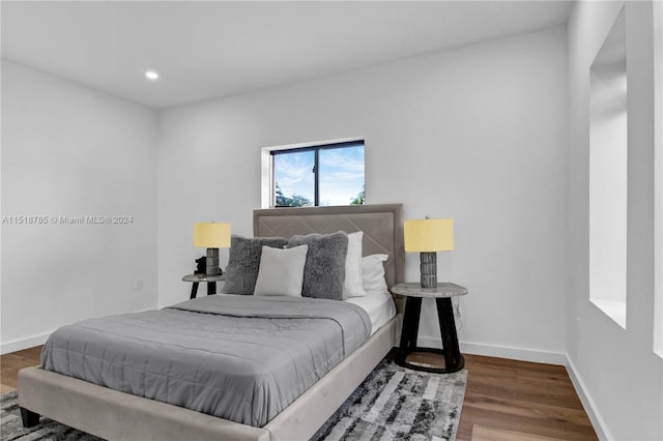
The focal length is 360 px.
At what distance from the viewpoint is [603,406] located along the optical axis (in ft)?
6.16

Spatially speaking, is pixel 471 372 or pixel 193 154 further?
pixel 193 154

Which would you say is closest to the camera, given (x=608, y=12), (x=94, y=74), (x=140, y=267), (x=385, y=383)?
(x=608, y=12)

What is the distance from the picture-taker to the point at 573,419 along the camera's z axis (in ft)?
6.85

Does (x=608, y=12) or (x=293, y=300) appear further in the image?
(x=293, y=300)

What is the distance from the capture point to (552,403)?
2283 millimetres

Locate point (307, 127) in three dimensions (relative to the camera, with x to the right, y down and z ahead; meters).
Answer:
(-0.27, -1.01, 3.92)

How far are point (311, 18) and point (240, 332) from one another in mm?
2362

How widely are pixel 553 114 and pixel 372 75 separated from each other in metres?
1.67

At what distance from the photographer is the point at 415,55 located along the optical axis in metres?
3.43

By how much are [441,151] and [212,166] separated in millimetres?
2776

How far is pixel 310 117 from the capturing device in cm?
390

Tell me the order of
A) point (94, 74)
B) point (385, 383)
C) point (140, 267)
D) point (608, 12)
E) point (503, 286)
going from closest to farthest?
point (608, 12)
point (385, 383)
point (503, 286)
point (94, 74)
point (140, 267)

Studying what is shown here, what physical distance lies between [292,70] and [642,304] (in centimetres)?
339

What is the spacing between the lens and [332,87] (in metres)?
3.80

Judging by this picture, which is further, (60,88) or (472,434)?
(60,88)

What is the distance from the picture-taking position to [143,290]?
182 inches

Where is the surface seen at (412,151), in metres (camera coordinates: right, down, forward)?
(0.78, -0.66, 3.44)

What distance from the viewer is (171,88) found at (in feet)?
13.6

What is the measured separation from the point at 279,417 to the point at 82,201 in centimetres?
375

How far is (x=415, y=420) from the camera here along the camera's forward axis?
2.07 m

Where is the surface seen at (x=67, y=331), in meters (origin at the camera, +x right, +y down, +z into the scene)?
(-1.50, 0.63, 2.04)

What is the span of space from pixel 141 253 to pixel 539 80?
4.77 m
